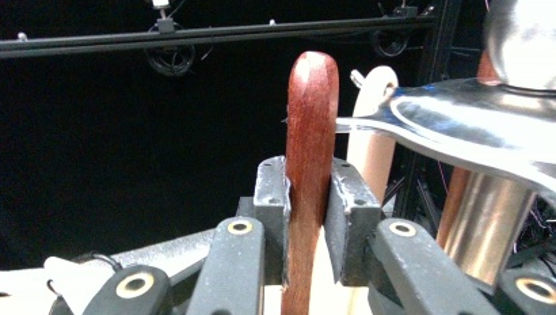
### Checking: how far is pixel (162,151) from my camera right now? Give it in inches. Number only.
40.7

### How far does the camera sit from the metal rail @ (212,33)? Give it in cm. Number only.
88.1

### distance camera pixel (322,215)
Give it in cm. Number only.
9.4

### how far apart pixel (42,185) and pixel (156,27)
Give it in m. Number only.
0.630

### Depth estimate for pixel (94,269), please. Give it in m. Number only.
0.303

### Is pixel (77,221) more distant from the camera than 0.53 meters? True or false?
true

